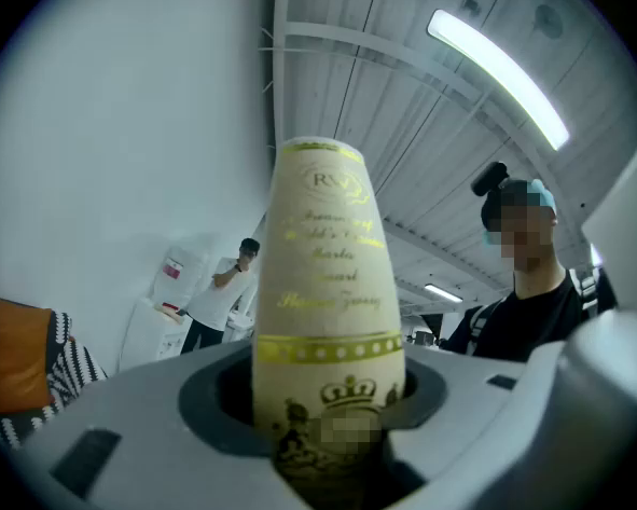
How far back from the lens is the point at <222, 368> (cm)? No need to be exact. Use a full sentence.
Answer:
The point at <222, 368> lies at roughly 6 centimetres from the camera.
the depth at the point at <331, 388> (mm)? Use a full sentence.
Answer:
The camera is separated from the point at <331, 388> by 47 millimetres.
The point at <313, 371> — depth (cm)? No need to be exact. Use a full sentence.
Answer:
The range from the camera to the point at <313, 371> is 5 centimetres.
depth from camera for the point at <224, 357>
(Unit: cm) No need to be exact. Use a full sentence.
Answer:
From the lens, the point at <224, 357> is about 6 centimetres away.
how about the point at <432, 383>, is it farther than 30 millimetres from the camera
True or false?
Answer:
True
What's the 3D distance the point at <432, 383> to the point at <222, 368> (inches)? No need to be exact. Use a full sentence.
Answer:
The point at <432, 383> and the point at <222, 368> sit about 3 inches from each other.
